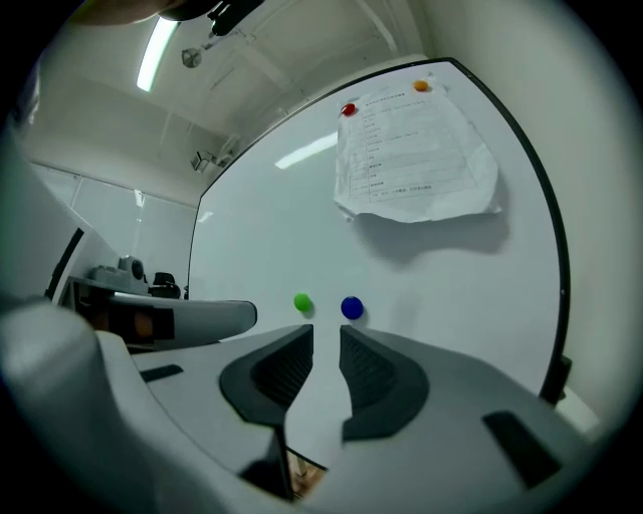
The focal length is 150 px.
is the surface at (205, 194) behind the surface at (362, 267) depth-wise
Yes
If I'm looking through this camera, how far away is the surface at (420, 168)? Give it in cm. No need to be exact.
15
In terms of distance from the camera, does the surface at (244, 284) exceed the surface at (280, 321)?
Yes
What is the depth value of the surface at (306, 187)? Give it in cm. No need to be exact.
26
Quick one: depth of the surface at (374, 316)? Give it in cm. No need to be exact.
17
